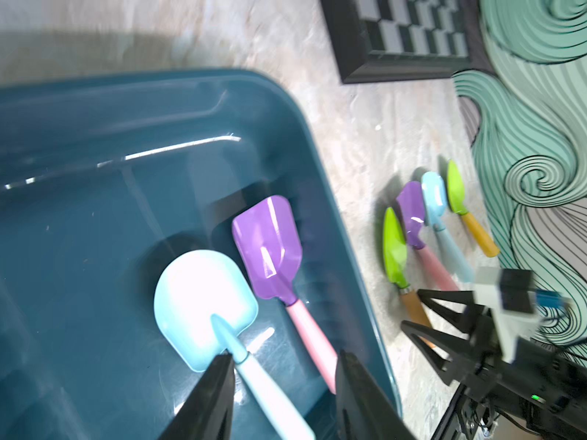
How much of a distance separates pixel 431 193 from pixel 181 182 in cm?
39.2

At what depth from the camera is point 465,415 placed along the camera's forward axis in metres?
0.432

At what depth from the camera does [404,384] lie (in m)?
0.355

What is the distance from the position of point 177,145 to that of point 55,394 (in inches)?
7.05

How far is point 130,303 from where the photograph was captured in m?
0.176

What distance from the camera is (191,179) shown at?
20.7 centimetres

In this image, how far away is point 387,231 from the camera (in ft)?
1.116

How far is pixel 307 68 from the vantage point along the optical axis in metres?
0.300

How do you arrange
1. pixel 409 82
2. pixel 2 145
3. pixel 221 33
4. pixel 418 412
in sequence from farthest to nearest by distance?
pixel 409 82 → pixel 418 412 → pixel 221 33 → pixel 2 145

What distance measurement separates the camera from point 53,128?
134mm

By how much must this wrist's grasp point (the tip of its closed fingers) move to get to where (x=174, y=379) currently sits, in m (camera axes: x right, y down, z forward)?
(-0.090, 0.066, 0.094)

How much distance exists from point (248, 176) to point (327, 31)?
0.232 m

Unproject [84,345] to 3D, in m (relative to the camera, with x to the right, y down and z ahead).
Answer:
(-0.141, 0.079, 0.159)

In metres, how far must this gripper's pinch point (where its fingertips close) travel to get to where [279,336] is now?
0.160

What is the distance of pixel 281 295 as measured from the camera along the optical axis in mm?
238

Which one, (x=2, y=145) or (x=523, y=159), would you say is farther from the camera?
(x=523, y=159)

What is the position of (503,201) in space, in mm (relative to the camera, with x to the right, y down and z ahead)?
(514, -43, 627)

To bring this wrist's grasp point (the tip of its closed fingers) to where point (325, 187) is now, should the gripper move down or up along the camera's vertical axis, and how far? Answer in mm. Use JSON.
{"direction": "up", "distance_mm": 77}

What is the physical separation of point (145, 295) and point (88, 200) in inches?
2.98

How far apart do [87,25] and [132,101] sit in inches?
3.91

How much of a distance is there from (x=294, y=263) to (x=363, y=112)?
23.3cm

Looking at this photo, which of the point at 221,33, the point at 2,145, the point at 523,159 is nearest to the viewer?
the point at 2,145

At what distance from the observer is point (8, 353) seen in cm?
13.7

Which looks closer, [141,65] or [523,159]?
[141,65]

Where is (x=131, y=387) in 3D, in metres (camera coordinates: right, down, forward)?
(-0.117, 0.114, 0.172)

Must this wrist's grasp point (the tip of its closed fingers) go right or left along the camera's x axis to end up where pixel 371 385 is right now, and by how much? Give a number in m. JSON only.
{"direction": "right", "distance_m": 0.027}

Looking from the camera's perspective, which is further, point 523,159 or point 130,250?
point 523,159
